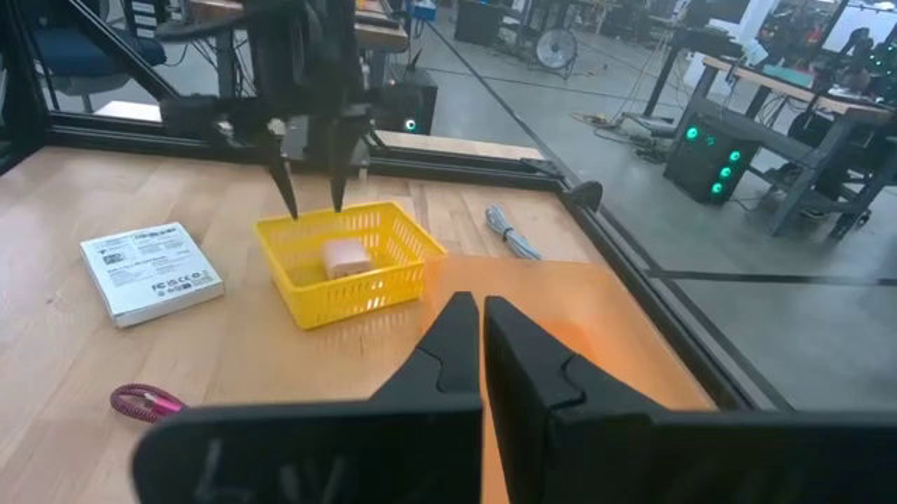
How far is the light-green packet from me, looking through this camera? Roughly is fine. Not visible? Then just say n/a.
n/a

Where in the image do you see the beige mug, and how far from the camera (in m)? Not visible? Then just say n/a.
n/a

How far are you from the pale pink block? Measure from the fingertips. Roughly is fine. Not visible? Then just say n/a.
about 0.36 m

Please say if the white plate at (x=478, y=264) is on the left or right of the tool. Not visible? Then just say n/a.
n/a

